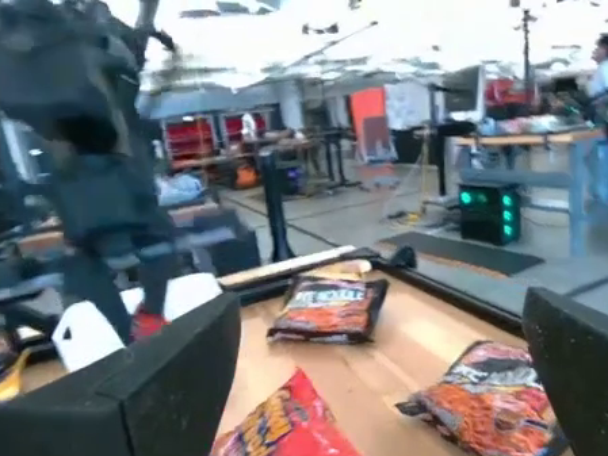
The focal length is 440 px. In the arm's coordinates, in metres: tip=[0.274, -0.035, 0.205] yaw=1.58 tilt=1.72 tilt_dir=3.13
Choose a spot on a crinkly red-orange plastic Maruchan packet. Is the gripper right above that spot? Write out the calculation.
Crinkly red-orange plastic Maruchan packet: at (287, 448)
Where the gripper would land: below the image
Error right in the image ≈ -0.065 m
Error up in the image ≈ 0.159 m
Image right, in the arm's axes = (cos(yaw), sin(yaw)) = (cos(1.58), sin(1.58)) = (-0.009, 1.000)
Image up, in the arm's axes = (-sin(yaw), cos(yaw)) = (-1.000, -0.009)
Move = error right * image right + error up * image up = -0.065 * (-0.009, 1.000) + 0.159 * (-1.000, -0.009) = (-0.158, -0.066) m
New position = tip + move = (0.274, -0.035) + (-0.158, -0.066) = (0.116, -0.101) m
Length of the move = sqrt((-0.158)^2 + (-0.066)^2) = 0.171 m
Lined up (within 0.02 m)? 0.171 >= 0.02, so no
